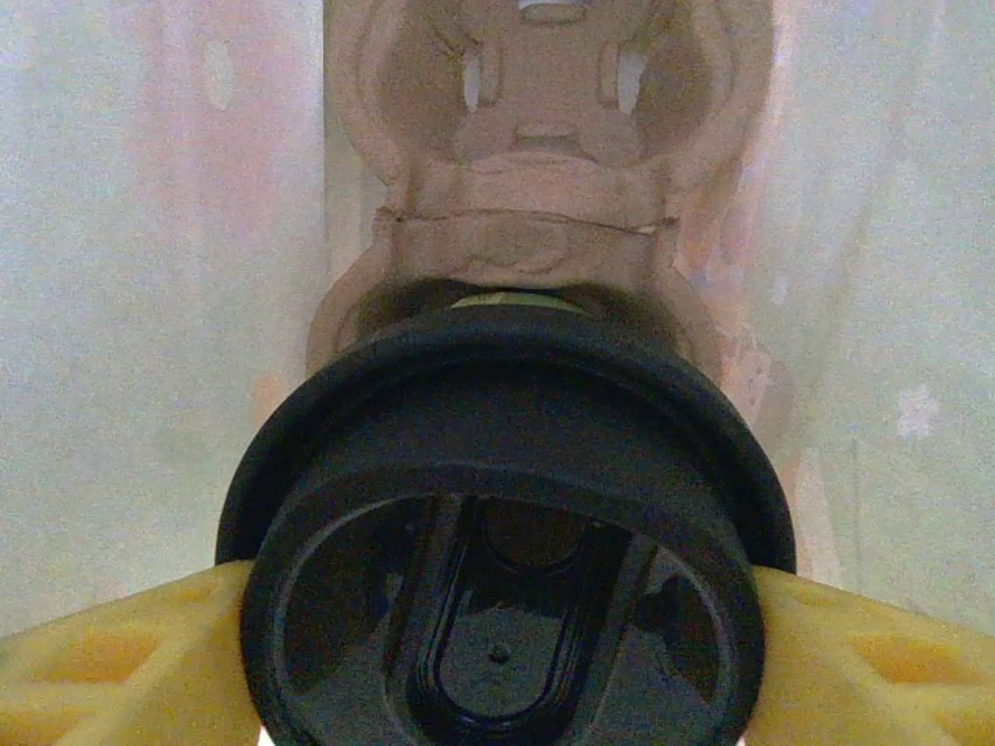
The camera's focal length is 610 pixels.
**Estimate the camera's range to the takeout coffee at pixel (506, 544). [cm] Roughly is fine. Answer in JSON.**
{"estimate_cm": 9}

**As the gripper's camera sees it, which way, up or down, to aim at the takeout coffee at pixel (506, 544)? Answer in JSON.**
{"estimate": "up"}

